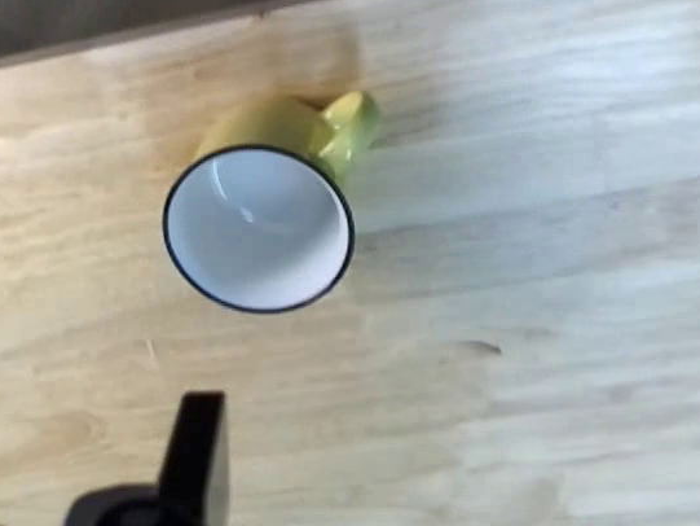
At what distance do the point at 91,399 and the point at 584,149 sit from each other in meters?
0.362

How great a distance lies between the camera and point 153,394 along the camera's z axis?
2.100 ft

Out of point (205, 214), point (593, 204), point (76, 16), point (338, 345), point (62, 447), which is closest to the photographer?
point (205, 214)

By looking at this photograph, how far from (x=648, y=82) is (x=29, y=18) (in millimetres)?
943

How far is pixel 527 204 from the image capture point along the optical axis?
557 millimetres

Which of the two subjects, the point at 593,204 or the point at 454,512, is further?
the point at 454,512

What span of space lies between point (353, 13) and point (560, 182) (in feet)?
0.496

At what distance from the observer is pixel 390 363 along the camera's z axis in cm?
61.8

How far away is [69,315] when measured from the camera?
24.00 inches

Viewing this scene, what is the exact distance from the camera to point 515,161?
543 millimetres

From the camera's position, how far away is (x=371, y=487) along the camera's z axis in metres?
0.675

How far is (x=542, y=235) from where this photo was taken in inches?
22.29

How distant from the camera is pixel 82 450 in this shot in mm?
668

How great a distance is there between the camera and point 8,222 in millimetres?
577

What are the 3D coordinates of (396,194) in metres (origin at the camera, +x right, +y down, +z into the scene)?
(0.027, -0.039, 0.558)

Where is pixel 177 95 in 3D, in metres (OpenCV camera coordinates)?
(-0.097, -0.093, 0.532)

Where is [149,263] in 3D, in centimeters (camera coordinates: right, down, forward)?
(-12.5, 0.1, 58.8)

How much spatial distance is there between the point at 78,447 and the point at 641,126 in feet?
1.418

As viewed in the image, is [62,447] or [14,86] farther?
[62,447]

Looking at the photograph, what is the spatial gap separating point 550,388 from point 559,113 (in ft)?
0.622

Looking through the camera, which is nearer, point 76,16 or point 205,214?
point 205,214

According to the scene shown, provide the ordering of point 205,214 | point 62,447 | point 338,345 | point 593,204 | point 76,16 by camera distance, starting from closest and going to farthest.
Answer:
point 205,214 < point 593,204 < point 338,345 < point 62,447 < point 76,16

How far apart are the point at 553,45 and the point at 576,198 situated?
0.301 feet
